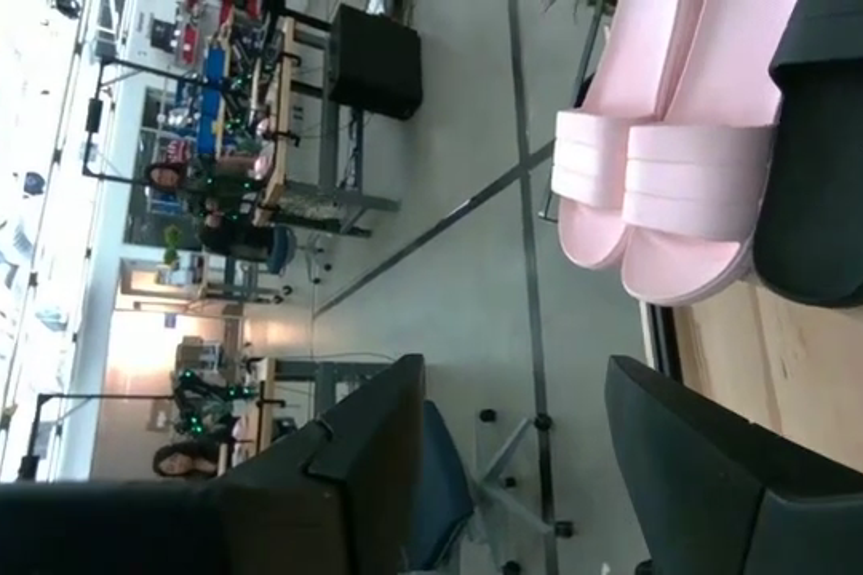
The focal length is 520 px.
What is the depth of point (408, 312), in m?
3.313
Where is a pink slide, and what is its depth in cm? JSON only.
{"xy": [695, 154], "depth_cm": 32.1}
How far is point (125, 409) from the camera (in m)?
3.763
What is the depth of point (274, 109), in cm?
338.6
